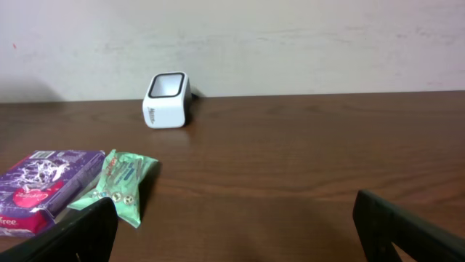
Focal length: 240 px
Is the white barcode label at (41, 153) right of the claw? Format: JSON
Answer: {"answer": false}
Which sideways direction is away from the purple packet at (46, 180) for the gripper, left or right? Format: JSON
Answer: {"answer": "right"}
